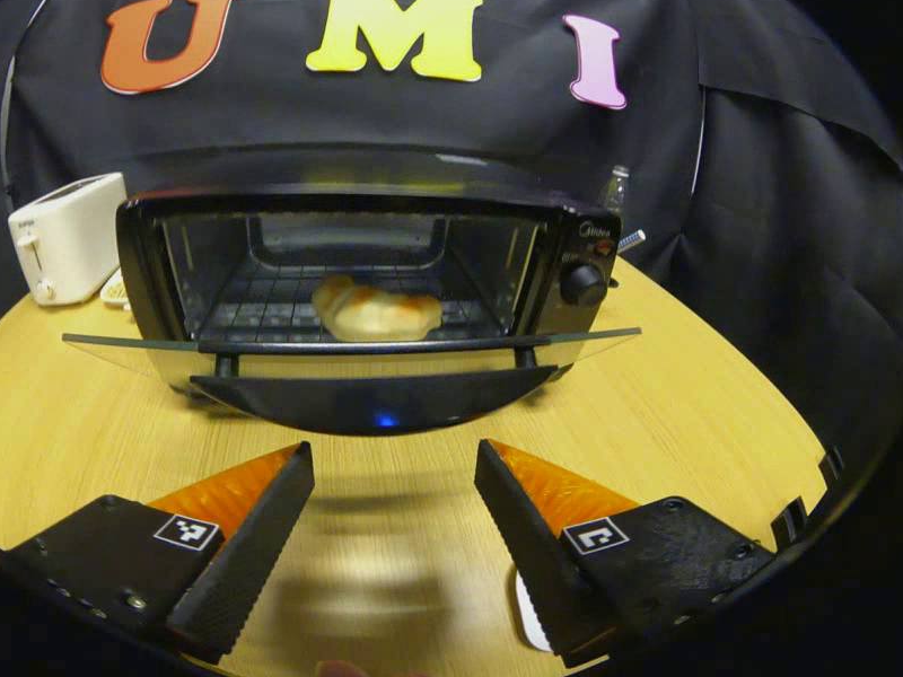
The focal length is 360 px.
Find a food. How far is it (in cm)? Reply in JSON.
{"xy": [366, 314], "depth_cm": 23.5}
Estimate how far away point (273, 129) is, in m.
0.528
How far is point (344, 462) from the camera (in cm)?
22.5
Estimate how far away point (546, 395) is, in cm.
29.4
